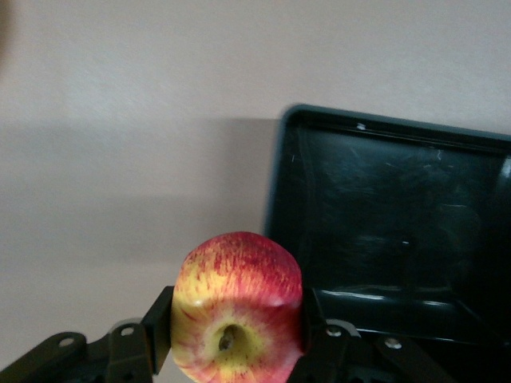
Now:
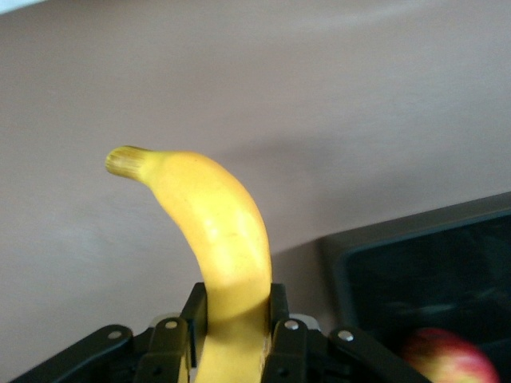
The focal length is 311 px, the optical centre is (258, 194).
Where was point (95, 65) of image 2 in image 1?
out of view
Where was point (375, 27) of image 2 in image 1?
out of view
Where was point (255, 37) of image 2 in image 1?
out of view
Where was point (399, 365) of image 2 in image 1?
on the gripper
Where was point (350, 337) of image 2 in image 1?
on the gripper
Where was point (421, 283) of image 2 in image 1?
[365, 206]
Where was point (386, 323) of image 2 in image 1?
[313, 231]
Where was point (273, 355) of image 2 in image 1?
on the gripper
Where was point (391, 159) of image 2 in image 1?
[393, 62]
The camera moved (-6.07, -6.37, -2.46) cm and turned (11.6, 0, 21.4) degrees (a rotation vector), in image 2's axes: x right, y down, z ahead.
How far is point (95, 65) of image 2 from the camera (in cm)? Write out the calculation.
Same point in image 1: out of view, so can't triangulate
Depth ≈ 31.4 cm
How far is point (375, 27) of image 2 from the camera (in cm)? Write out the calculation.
Same point in image 1: out of view, so can't triangulate
Depth ≈ 32.7 cm
